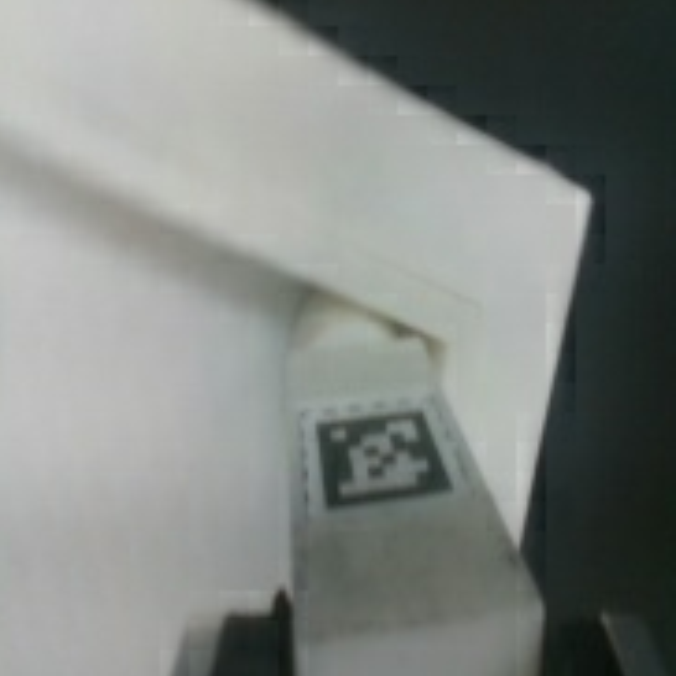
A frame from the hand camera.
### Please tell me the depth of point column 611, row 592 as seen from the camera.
18.1 cm.

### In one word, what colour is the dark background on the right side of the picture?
Black

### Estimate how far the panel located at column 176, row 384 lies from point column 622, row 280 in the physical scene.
12.7 cm.

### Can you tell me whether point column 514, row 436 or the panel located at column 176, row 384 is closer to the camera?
Point column 514, row 436.

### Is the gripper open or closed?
The gripper looks open, with its dark fingers apart on either side of a pale block-like piece.

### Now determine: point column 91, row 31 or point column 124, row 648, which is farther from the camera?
Point column 124, row 648.

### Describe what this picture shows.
A blurry close-up shows a pale, block-like piece with a square black-and-white marker on it, set against large white flat surfaces with a dark background to the right.

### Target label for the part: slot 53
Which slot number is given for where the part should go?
The part should go in slot 53.

